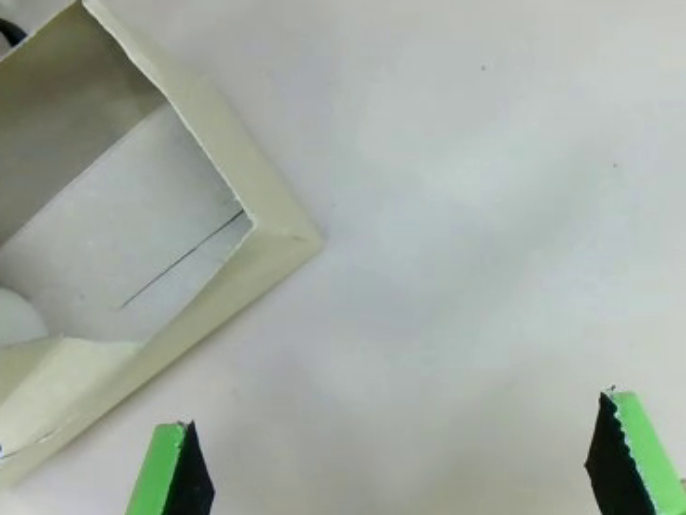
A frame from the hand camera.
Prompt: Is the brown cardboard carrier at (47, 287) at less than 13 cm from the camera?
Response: no

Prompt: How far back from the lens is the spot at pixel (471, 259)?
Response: It's about 0.236 m away.

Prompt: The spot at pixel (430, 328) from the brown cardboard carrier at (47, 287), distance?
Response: Somewhere around 0.157 m.

